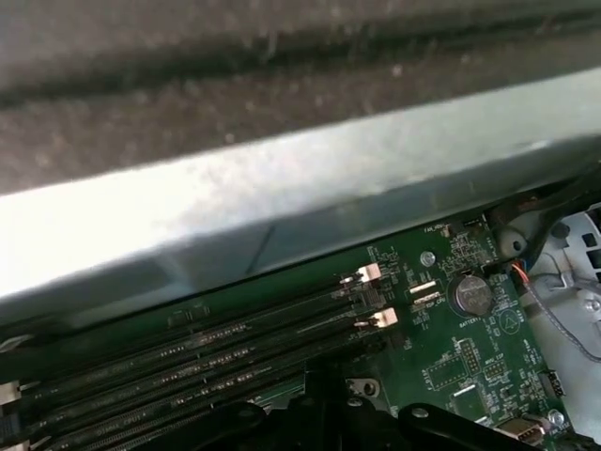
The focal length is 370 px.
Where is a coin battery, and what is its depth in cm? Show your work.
Pixel: (469, 294)
Edges: (472, 274), (472, 316)
Size in pixels = 316 − 274 = 42 px
Real size ≈ 2.0 cm
Distance = focal length × real size ÷ size in pixels = 370 × 2.0 ÷ 42 = 17.6 cm
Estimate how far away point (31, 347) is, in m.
0.142
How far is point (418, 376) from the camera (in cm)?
17.4
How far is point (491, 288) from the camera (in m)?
0.194
